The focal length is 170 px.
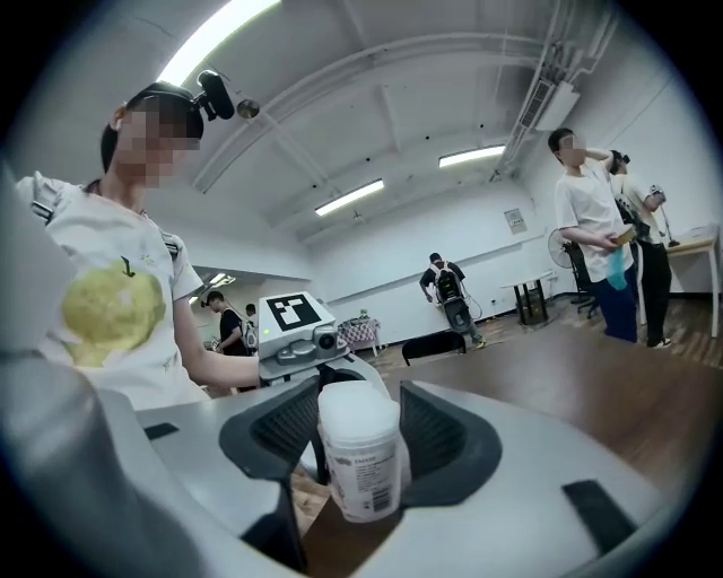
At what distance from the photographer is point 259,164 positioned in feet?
5.99

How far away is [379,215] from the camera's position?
3600 mm

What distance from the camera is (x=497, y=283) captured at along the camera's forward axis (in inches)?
115.63

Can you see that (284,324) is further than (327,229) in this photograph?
No

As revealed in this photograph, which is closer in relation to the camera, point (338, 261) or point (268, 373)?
point (268, 373)

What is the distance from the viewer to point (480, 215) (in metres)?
2.93

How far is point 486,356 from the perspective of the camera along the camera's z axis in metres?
0.56

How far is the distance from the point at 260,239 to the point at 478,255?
420.2cm

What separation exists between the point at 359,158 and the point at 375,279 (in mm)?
2343

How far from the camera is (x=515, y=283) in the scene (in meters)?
2.10

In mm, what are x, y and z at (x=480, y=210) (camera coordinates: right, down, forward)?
(2463, -1746, 2919)

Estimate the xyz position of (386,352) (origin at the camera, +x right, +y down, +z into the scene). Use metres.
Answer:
(0.518, 1.197, 3.397)

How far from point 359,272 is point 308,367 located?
3.71 metres

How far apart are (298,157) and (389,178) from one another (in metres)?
1.63

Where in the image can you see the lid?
(359, 405)

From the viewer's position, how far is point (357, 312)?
3.94 metres

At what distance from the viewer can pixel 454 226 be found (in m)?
3.13

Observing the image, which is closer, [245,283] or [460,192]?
[460,192]
